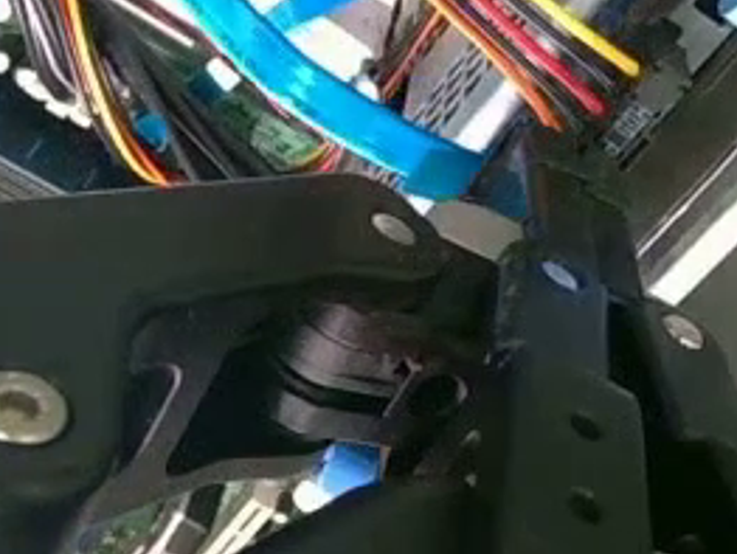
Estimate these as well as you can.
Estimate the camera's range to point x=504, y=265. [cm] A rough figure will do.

12 centimetres

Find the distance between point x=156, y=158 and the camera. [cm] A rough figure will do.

29 centimetres

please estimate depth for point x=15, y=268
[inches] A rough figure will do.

3 inches

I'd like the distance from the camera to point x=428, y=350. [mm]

109 millimetres

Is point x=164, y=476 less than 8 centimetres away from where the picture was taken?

no

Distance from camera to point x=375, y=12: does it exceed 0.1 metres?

yes

